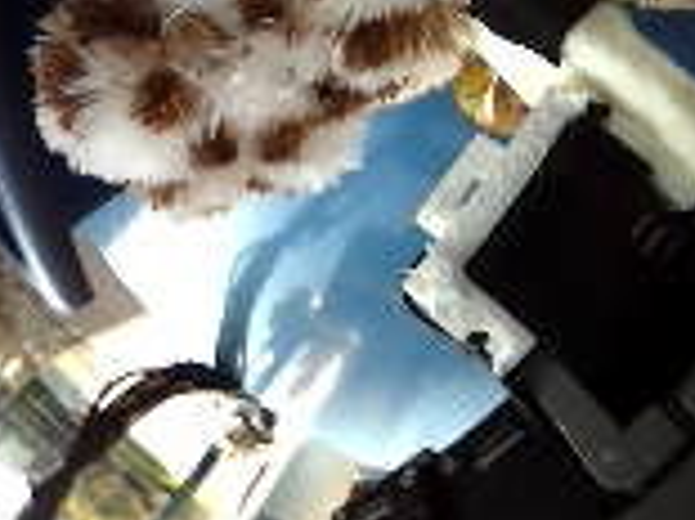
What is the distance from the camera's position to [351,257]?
0.16 metres

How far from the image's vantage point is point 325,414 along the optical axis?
269 mm

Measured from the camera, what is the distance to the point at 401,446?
0.25m

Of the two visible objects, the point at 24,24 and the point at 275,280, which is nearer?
the point at 24,24

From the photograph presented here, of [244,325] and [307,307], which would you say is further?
[244,325]

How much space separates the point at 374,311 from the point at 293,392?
5.46 inches

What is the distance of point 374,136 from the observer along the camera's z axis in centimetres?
11.7

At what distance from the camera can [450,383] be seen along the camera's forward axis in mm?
181

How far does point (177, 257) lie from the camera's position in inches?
8.78

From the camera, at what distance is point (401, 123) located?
111 millimetres

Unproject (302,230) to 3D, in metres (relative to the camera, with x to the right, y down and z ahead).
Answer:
(-0.021, -0.014, 0.159)

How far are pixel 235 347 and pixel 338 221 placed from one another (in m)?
0.17

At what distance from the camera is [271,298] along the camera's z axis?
0.20 meters

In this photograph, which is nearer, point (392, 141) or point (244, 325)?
point (392, 141)

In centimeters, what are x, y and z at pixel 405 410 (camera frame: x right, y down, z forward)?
(3.9, 9.8, 21.5)

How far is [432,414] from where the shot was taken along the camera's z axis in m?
0.21

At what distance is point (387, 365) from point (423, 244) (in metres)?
0.09

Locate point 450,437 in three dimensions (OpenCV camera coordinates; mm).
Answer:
(71, 119, 215)

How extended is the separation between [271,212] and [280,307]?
67mm

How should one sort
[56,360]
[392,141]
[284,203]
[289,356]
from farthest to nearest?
1. [56,360]
2. [289,356]
3. [284,203]
4. [392,141]

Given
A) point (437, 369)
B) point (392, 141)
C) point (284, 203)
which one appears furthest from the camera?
point (437, 369)

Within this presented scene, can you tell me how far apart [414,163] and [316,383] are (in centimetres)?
18.1

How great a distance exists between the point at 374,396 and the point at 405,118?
0.18 metres
